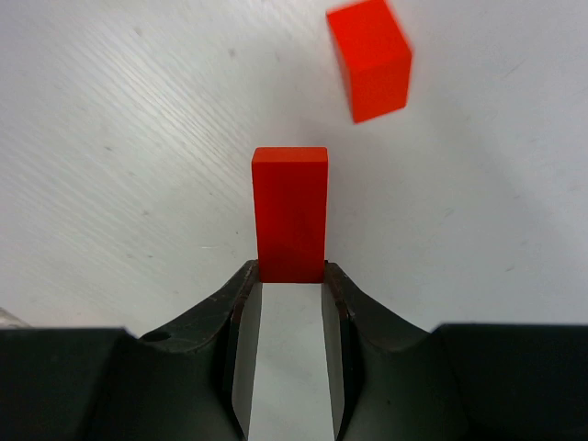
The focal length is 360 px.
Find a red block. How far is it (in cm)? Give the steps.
Position in the image: (289, 214)
Opposite edges: (255, 215), (326, 215)
Size in pixels = 326 − 255 = 71 px
True size ≈ 2.4 cm
Depth = focal length × true size ÷ size in pixels = 360 × 2.4 ÷ 71 = 12.2 cm
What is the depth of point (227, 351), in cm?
7.4
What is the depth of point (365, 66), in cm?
13.3
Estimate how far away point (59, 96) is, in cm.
15.5
